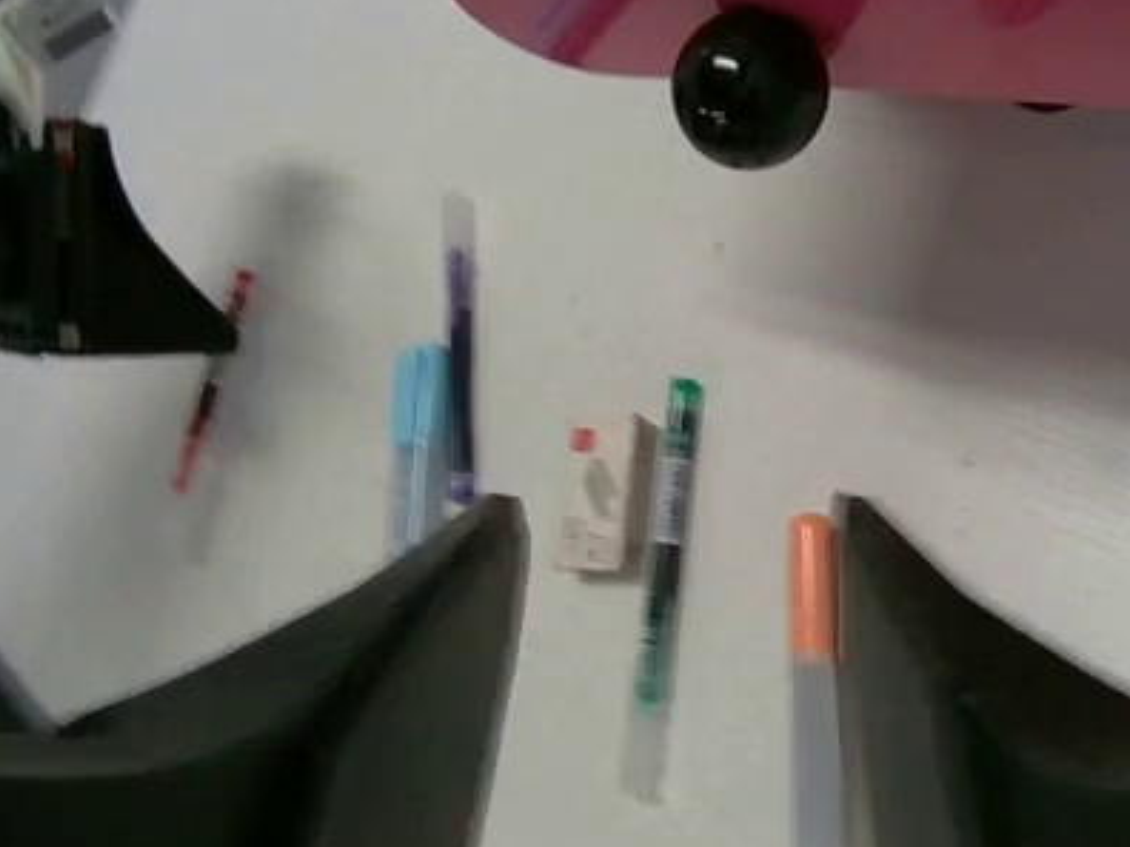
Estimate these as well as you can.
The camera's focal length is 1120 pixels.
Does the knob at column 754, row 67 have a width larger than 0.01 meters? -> Yes
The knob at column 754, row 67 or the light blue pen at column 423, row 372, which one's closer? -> The knob
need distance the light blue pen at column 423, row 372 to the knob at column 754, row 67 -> 0.297 meters
